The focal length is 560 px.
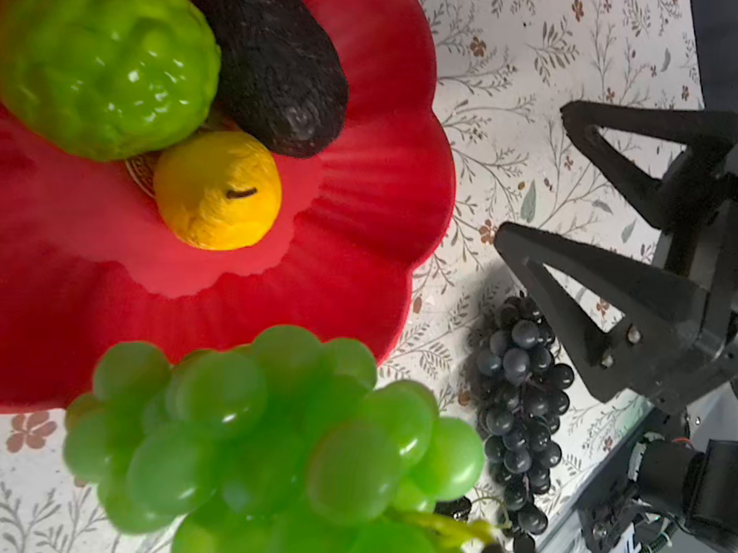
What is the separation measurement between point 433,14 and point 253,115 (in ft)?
0.54

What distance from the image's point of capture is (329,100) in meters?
0.28

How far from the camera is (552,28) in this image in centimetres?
43.3

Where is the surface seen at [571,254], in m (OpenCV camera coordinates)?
(0.075, -0.008, 0.195)

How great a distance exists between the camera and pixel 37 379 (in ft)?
0.80

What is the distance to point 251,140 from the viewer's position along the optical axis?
10.87 inches

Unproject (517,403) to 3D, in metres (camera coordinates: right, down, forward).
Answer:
(0.107, 0.084, 0.386)

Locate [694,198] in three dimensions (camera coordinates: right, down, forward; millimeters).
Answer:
(156, -35, 240)

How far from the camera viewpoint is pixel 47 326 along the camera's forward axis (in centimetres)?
26.2

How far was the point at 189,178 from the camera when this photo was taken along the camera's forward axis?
260mm

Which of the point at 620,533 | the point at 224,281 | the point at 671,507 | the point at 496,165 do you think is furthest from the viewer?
the point at 620,533

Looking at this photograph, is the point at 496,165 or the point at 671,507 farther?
the point at 671,507

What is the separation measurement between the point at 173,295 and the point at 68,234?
0.05 m

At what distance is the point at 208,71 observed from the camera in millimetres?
241

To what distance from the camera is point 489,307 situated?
0.42 meters

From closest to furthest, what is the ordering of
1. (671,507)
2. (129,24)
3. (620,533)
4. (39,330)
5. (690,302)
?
(690,302)
(129,24)
(39,330)
(671,507)
(620,533)

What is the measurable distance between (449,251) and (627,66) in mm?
272

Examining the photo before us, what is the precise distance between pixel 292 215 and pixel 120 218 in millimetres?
81

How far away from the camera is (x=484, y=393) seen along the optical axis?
396 mm

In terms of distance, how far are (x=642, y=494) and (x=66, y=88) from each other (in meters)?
0.54

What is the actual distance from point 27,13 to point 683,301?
0.783 feet

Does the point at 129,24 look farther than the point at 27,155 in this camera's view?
No

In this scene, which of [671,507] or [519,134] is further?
[671,507]
